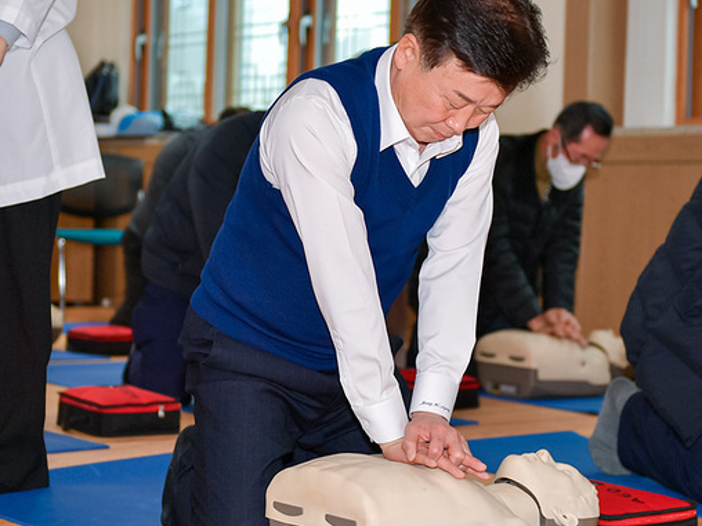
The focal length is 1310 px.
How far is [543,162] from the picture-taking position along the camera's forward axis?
13.9 ft

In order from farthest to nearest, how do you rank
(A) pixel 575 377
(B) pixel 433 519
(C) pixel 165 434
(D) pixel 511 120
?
(D) pixel 511 120
(A) pixel 575 377
(C) pixel 165 434
(B) pixel 433 519

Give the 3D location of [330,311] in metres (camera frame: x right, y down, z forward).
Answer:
(-0.03, 0.07, 1.90)

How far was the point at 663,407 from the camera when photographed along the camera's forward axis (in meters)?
2.73

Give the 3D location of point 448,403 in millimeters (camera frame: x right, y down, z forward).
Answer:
(150, 217, 2023)

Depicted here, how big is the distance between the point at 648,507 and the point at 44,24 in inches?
55.3

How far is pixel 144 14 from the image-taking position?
8.17 m

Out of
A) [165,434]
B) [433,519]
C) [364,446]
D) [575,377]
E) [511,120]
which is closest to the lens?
[433,519]

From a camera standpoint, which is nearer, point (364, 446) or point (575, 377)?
point (364, 446)

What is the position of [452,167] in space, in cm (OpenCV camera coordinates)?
(16, -15, 205)

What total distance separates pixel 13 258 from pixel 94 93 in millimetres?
5352

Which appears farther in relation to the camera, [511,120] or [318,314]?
[511,120]

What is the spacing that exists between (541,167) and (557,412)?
810 millimetres

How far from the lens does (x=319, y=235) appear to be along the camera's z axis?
6.18ft

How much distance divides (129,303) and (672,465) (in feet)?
9.82

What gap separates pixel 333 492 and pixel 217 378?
0.32 metres

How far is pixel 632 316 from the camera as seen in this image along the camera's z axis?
2.87m

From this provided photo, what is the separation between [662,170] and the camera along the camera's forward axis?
16.1ft

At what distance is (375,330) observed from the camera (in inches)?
75.0

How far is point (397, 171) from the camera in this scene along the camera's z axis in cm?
197

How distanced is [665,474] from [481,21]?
1404 mm

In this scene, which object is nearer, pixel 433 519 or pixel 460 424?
pixel 433 519

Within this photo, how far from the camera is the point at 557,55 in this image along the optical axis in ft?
17.5
